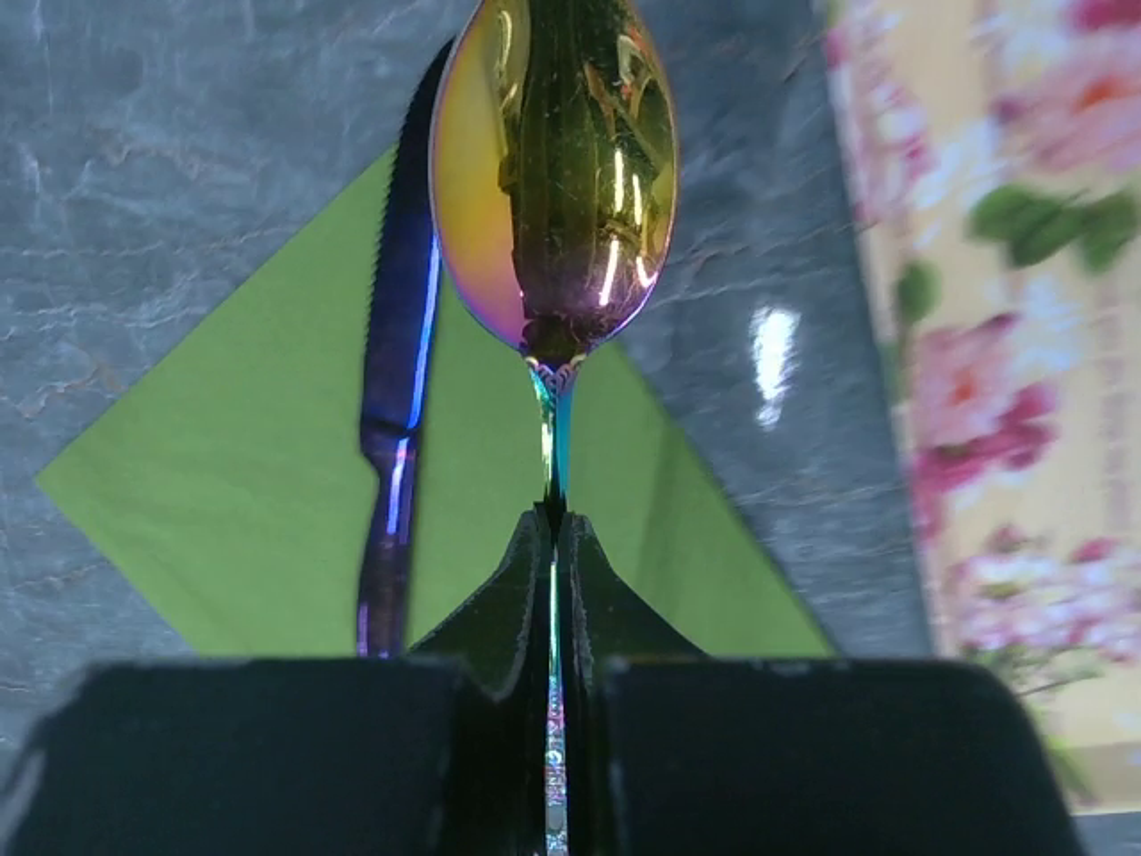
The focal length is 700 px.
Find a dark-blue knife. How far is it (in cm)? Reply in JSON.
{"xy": [405, 284], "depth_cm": 19.6}
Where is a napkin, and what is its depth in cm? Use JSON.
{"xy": [223, 485], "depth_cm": 23.2}
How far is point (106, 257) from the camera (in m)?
0.211
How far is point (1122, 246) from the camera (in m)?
0.161
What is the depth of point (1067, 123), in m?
0.155
